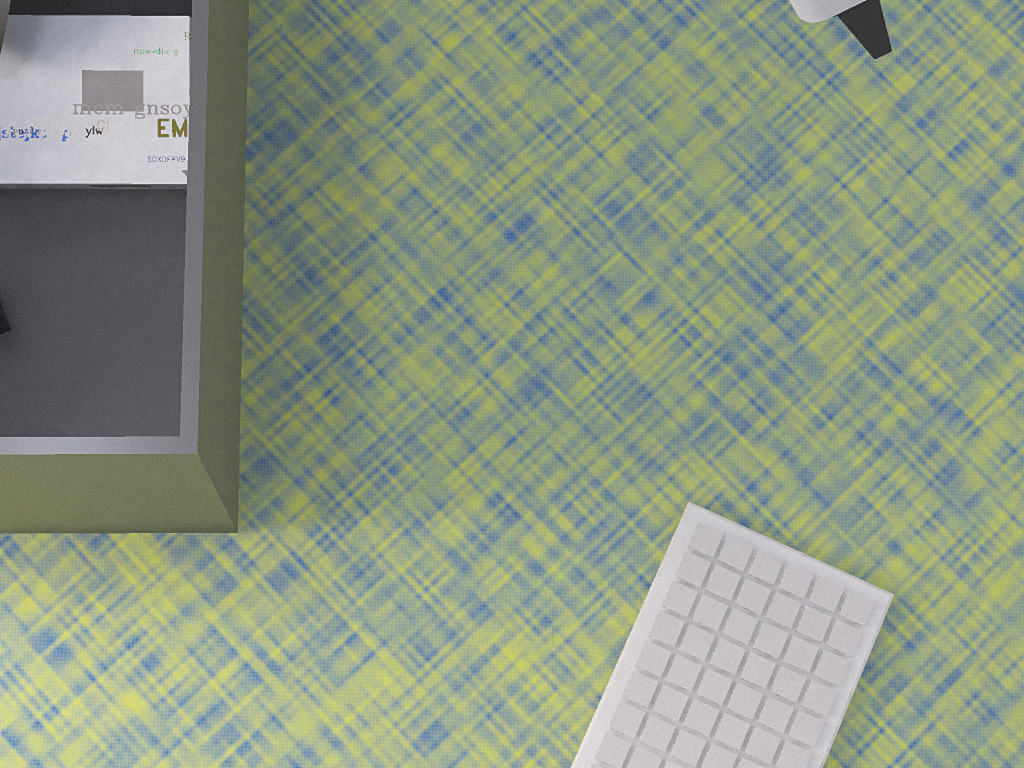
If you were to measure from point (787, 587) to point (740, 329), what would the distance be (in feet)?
0.529

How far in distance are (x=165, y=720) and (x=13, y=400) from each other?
0.209 meters

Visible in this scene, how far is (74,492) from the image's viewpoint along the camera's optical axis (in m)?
1.123

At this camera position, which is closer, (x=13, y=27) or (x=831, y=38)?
(x=13, y=27)

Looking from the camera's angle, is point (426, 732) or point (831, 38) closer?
point (426, 732)

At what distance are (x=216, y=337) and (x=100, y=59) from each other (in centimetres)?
20.7

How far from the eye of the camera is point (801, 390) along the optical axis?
127.8 cm

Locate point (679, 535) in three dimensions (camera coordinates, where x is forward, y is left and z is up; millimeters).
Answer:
(1240, -97, -88)

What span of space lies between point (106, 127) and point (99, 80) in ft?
0.089

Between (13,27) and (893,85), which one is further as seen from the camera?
(893,85)

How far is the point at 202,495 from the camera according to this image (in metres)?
1.134

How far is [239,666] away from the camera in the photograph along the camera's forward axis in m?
1.227

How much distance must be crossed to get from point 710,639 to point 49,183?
0.461 m

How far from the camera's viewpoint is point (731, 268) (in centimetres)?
129.5

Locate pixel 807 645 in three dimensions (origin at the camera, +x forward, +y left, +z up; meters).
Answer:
(1.224, -0.169, -0.150)

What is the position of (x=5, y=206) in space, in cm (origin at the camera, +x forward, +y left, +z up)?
(128.5, 30.5, 10.7)

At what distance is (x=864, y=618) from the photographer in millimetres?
1229

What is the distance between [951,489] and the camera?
126.7 cm

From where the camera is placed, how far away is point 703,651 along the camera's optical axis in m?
1.221

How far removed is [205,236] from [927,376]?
0.461 m

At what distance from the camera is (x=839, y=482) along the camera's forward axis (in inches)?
49.82
